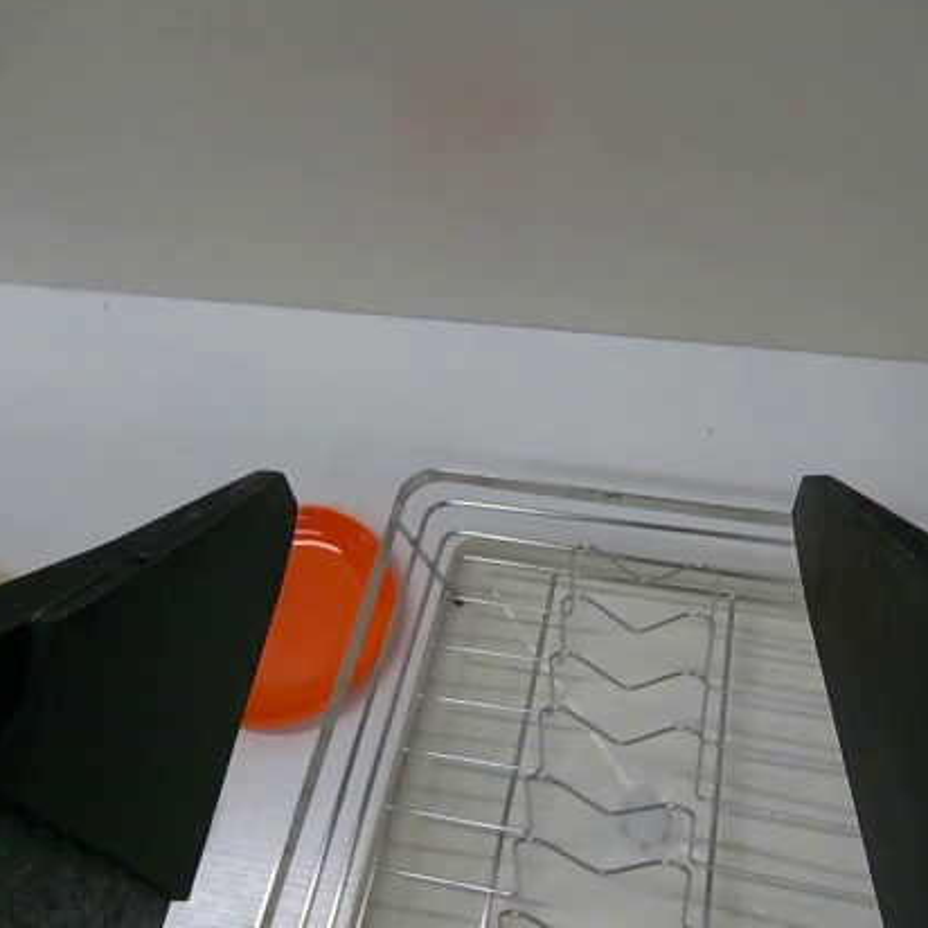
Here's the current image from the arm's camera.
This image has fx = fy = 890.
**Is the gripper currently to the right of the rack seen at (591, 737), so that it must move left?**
no

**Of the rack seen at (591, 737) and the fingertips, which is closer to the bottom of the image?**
the rack seen at (591, 737)

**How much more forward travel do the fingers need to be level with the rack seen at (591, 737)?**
about 3.6 in

